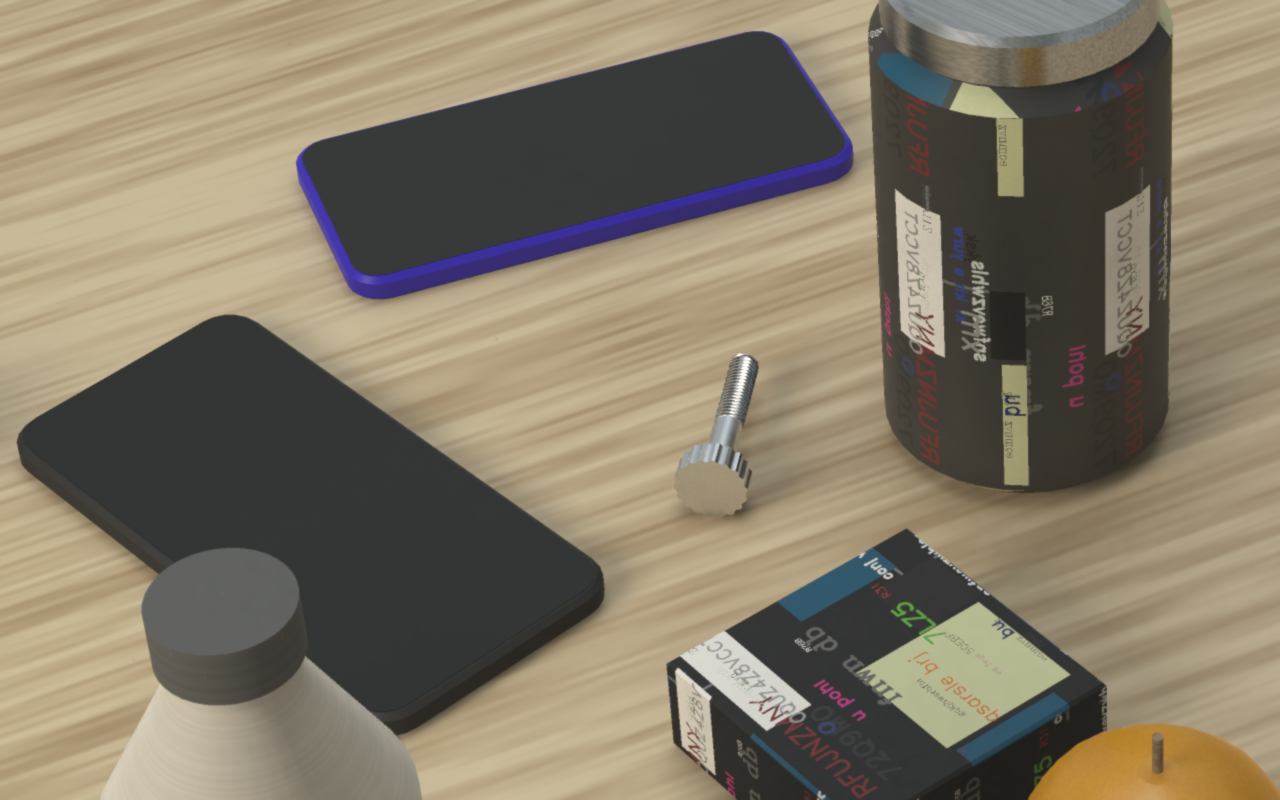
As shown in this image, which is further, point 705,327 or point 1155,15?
point 705,327

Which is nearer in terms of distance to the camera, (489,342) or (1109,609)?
(1109,609)

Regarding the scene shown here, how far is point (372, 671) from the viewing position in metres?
1.03

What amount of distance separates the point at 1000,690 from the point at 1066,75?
14.5 centimetres

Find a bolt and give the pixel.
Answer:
(718, 460)

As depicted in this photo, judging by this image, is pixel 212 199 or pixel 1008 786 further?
pixel 212 199

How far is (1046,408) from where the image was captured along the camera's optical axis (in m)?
1.05

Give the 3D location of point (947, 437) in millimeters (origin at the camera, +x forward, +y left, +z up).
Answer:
(1069, -78, -9)

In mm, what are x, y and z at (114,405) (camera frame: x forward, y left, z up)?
(1120, 139, -1)

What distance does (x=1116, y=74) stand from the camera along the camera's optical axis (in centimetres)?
100.1

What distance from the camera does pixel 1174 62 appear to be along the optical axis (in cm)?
121.9

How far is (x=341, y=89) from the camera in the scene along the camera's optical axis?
1.24 metres

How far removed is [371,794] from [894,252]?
281 mm

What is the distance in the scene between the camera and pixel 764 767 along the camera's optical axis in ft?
3.21

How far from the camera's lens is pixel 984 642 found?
99.7 centimetres

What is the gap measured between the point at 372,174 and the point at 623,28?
0.343ft

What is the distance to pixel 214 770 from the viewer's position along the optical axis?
31.58 inches

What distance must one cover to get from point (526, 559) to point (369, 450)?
0.06 m
